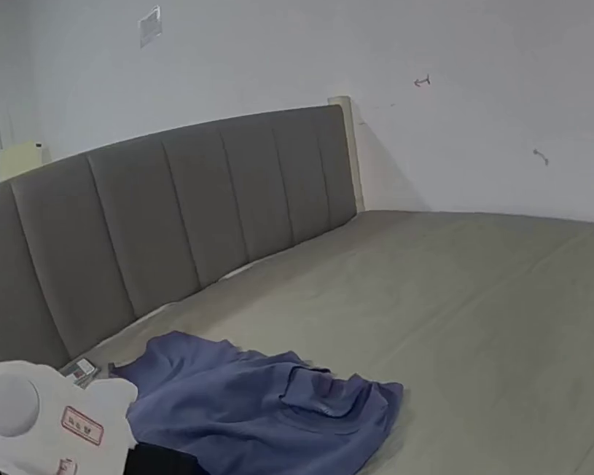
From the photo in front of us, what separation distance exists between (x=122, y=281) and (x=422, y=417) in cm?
63.9

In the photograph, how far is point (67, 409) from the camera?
0.741ft

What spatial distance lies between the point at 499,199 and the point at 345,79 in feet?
2.020

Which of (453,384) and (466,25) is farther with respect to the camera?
(466,25)

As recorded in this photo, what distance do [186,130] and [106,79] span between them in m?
1.896

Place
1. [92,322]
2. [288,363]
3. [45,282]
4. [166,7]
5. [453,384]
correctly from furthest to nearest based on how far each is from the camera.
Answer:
[166,7]
[92,322]
[45,282]
[288,363]
[453,384]

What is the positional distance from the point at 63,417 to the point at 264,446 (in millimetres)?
204

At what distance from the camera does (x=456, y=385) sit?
15.70 inches

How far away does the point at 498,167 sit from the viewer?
103.9 cm

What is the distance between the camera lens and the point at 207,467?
346 millimetres

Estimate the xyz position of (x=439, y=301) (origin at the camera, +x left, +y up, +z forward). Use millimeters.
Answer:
(-217, -94, 602)

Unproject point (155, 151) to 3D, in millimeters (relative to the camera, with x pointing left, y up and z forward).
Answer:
(293, 184, 837)

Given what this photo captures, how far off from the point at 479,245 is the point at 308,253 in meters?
0.393

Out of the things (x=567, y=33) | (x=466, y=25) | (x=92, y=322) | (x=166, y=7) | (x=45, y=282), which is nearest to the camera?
(x=45, y=282)

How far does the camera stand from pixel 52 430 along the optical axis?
0.209 meters

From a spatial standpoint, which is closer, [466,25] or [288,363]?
[288,363]

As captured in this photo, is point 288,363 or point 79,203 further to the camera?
point 79,203

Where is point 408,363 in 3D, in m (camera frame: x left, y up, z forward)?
(-0.130, -0.148, 0.459)

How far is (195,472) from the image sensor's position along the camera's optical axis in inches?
11.19

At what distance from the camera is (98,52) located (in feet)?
7.736

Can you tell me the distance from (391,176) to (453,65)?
39.4 centimetres

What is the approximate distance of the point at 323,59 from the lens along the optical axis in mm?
1328

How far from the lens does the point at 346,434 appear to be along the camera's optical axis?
35.3 centimetres
